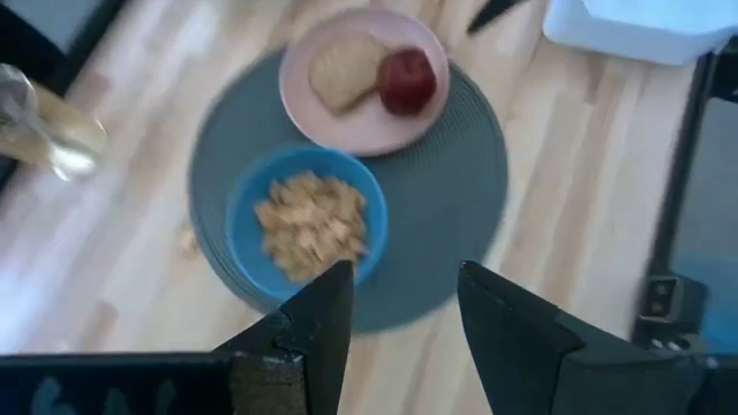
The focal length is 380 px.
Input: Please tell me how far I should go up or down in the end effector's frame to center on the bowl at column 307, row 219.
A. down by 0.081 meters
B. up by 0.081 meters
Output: A
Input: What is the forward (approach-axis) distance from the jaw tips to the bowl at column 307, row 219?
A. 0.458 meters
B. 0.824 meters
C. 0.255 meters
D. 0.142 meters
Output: C
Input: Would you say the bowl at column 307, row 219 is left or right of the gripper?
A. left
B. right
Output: A
